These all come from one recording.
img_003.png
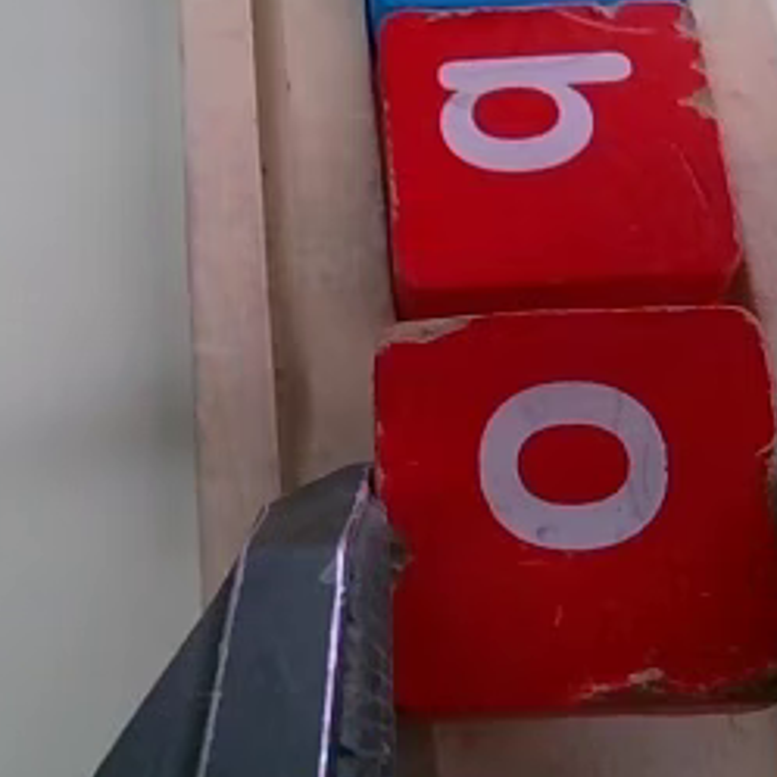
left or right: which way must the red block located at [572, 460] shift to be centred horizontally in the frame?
left
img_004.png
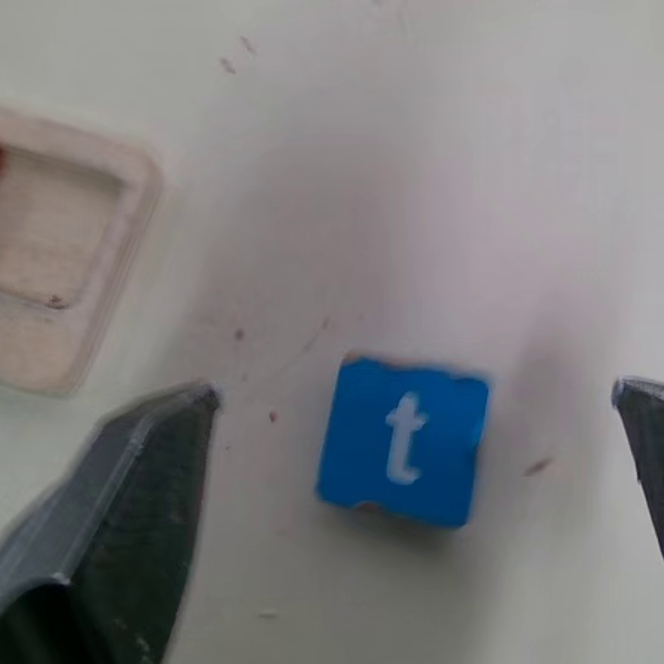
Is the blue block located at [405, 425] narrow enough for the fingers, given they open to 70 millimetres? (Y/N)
Y.
